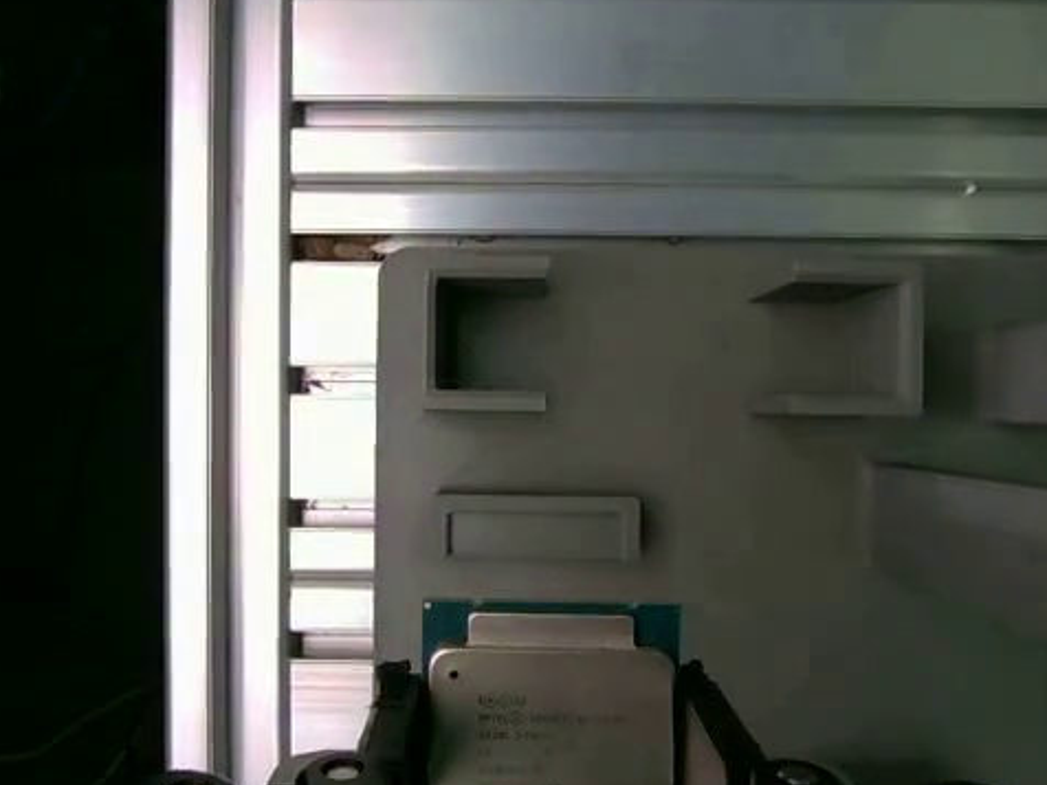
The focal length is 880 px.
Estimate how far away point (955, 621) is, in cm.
25.5
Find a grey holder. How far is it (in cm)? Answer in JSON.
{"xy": [847, 319], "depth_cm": 24.7}
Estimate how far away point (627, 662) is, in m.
0.151
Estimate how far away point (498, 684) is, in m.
0.149
